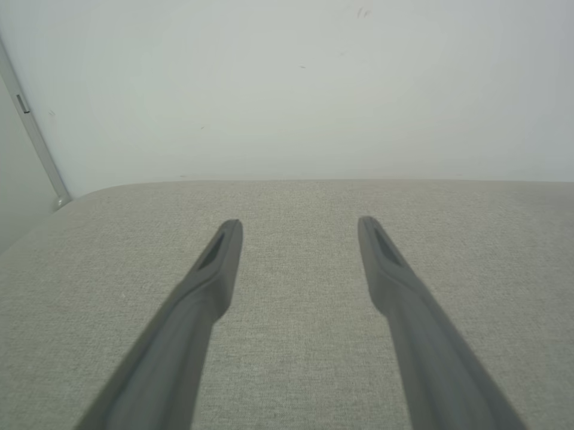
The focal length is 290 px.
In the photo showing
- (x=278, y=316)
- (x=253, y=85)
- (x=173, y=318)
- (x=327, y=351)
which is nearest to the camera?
(x=173, y=318)

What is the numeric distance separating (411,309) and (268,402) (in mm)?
173

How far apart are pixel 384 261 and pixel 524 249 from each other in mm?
328

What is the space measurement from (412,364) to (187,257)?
0.292 meters

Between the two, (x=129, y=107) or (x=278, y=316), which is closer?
(x=278, y=316)

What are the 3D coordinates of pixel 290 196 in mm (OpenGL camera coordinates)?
(5, 28, -435)

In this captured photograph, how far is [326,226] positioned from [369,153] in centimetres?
34.0

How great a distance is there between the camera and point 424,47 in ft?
1.688

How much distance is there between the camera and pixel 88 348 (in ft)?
0.787

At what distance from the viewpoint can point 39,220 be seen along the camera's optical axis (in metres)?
0.656

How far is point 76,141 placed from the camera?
656 mm

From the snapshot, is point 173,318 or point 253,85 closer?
point 173,318

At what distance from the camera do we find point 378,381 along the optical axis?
0.206 m

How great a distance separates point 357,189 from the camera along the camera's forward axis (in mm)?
451

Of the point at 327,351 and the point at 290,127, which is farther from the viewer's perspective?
the point at 290,127

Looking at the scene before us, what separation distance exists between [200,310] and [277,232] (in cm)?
27.5

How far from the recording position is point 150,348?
0.066 metres

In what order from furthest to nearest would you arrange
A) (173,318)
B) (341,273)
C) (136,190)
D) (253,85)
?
(253,85) → (136,190) → (341,273) → (173,318)

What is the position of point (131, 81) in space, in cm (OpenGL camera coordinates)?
(-30.0, 25.8, -58.0)

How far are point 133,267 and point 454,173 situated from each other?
655mm

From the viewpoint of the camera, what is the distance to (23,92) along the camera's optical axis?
597 mm

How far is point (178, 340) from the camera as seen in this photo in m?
0.069

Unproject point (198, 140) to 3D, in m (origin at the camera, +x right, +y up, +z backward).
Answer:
(-0.188, 0.160, -0.640)
